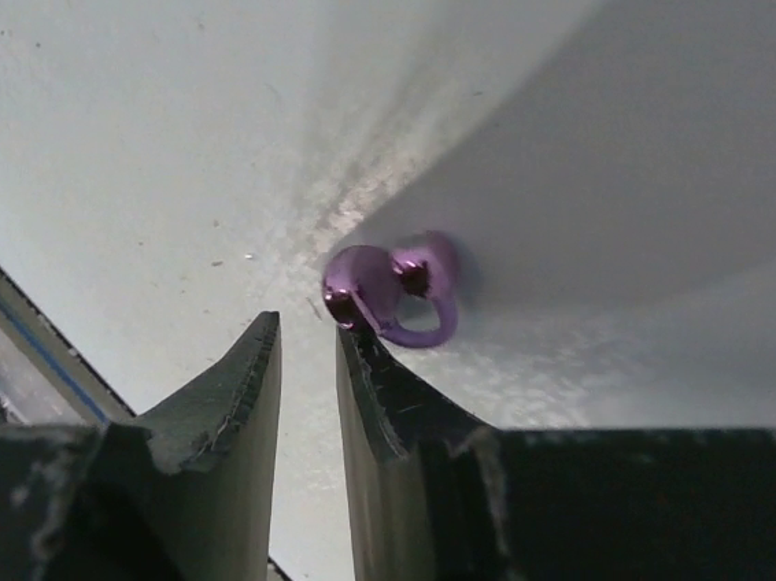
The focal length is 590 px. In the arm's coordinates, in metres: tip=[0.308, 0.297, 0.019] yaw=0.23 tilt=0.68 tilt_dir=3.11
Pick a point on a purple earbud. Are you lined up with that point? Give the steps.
Purple earbud: pixel (368, 278)
Going straight down, the gripper lands at: (325, 306)
Gap right in the picture ≈ 0.018 m
Gap up in the picture ≈ 0.028 m
Picture right, in the arm's axes = (cos(yaw), sin(yaw)) = (cos(0.23), sin(0.23)) = (0.974, 0.228)
Picture up, in the arm's axes = (-sin(yaw), cos(yaw)) = (-0.228, 0.974)
Move = gap right × picture right + gap up × picture up = 0.018 × (0.974, 0.228) + 0.028 × (-0.228, 0.974) = (0.011, 0.031) m
New position = tip + move = (0.308, 0.297) + (0.011, 0.031) = (0.319, 0.328) m
Distance to move = √(0.011² + 0.031²) = 0.033 m
Lined up (within 0.02 m)? 0.033 ≥ 0.02, so no
